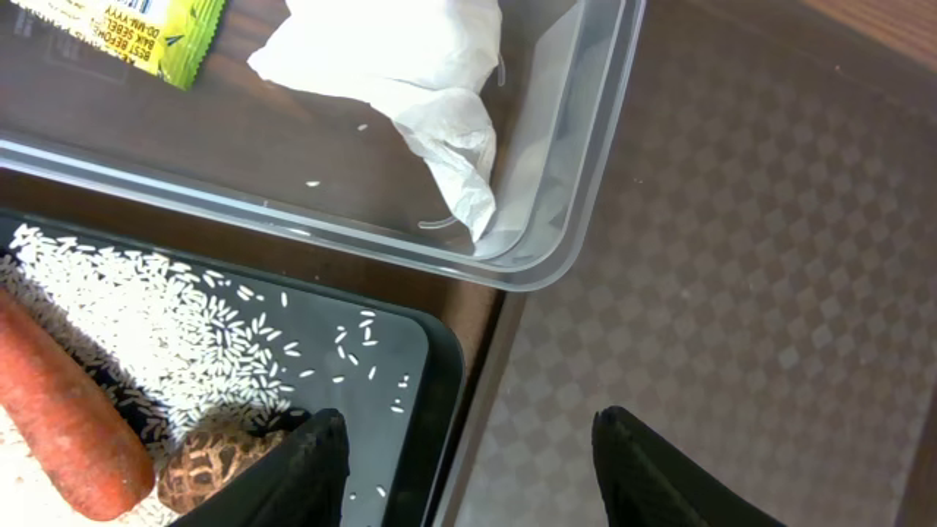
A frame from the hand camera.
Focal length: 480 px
Please say if the yellow-green wrapper is on the left or right of the tool. Answer: Left
How far the fingers are from the carrot? Answer: 17.0 cm
How far must the jaws travel forward to reach the level of the yellow-green wrapper? Answer: 13.6 cm
